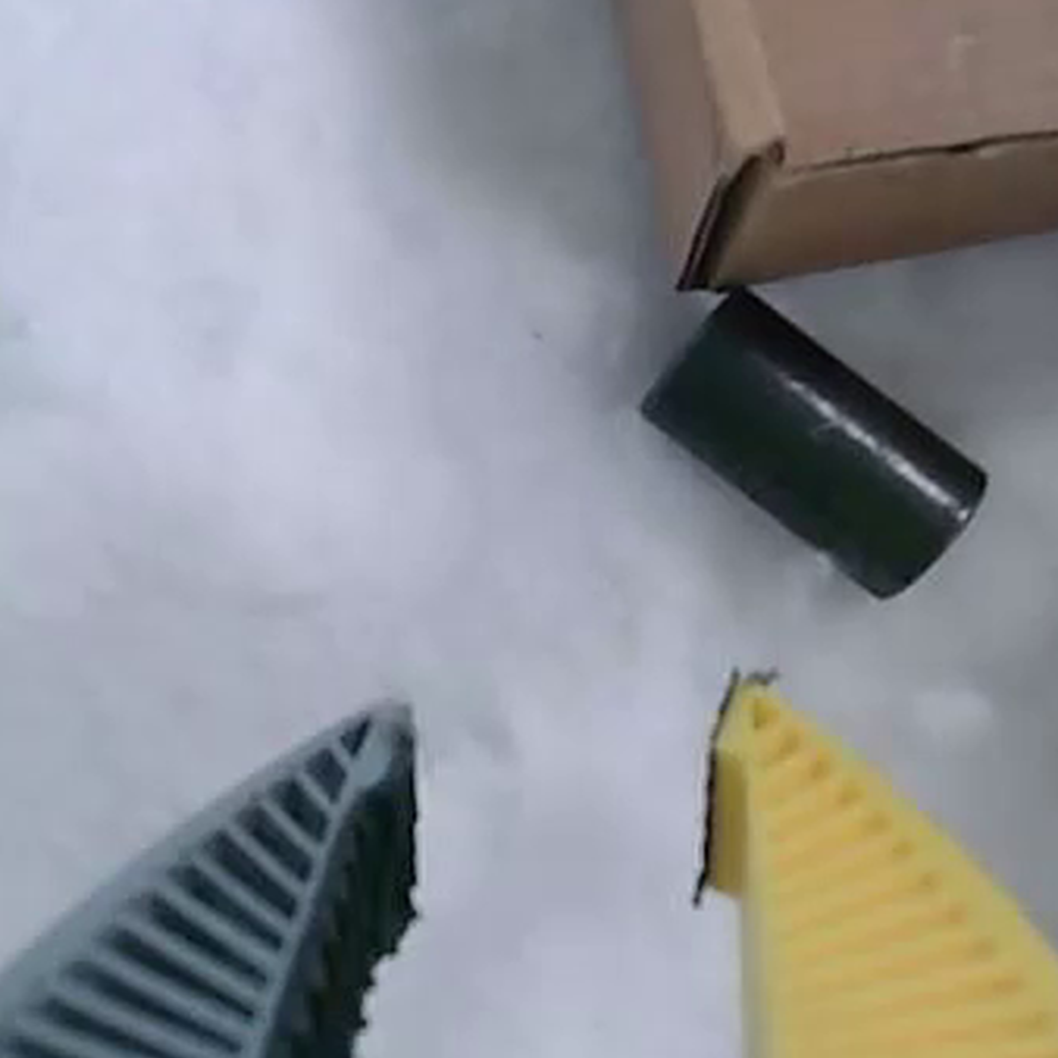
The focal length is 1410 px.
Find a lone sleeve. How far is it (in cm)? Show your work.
Position in the image: (812, 446)
Edges: (687, 346), (947, 547)
Apparent size = √((947 - 687)² + (547 - 346)²) = 329 px
Real size ≈ 3.6 cm
Depth = focal length × real size / apparent size = 1410 × 3.6 / 329 = 15.4 cm
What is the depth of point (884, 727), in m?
0.166
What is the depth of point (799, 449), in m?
0.156
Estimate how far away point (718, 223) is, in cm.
14.3
